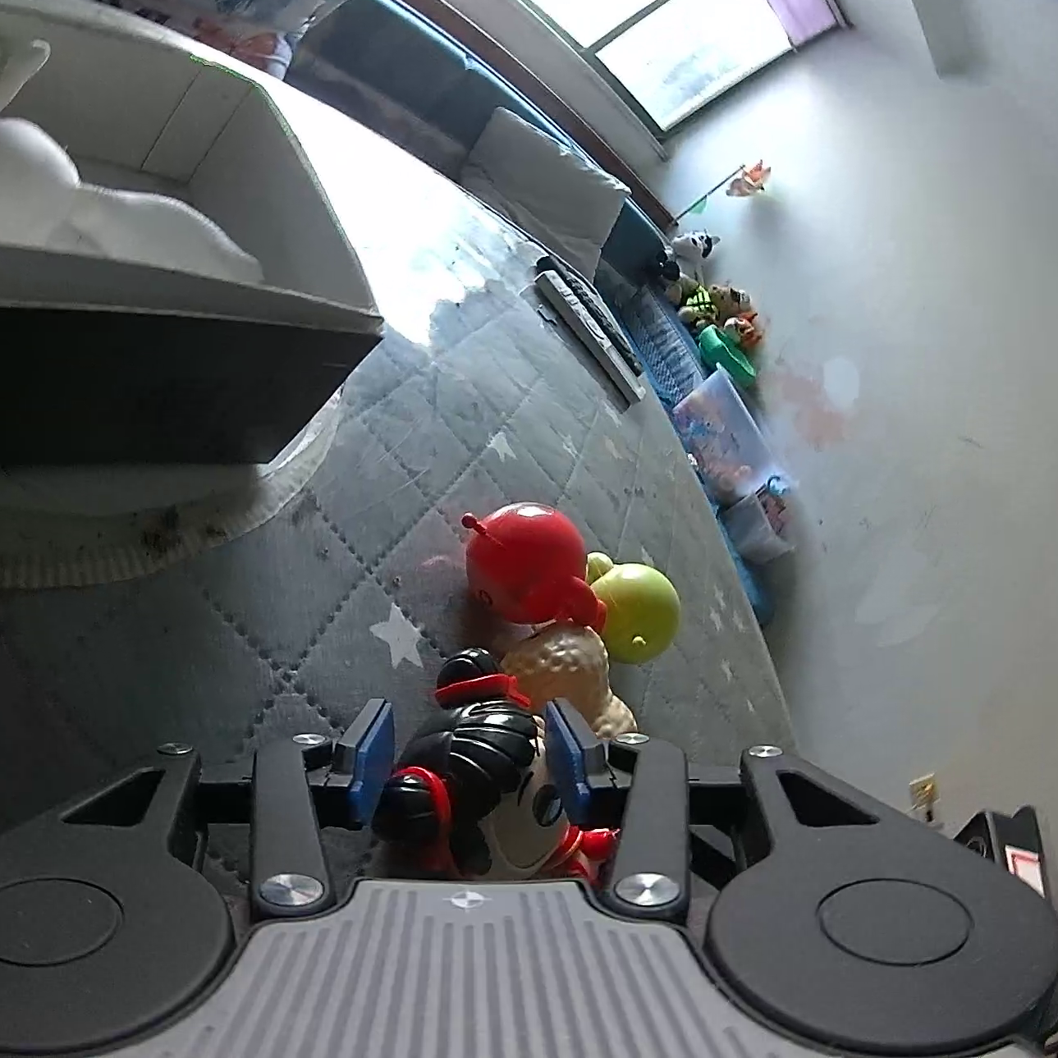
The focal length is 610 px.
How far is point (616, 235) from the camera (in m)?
1.976
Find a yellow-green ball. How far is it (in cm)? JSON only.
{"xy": [640, 600], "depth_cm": 27.7}
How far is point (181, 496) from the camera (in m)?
0.172
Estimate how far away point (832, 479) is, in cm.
178.0
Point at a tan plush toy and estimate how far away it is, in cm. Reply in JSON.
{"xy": [563, 659], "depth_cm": 21.4}
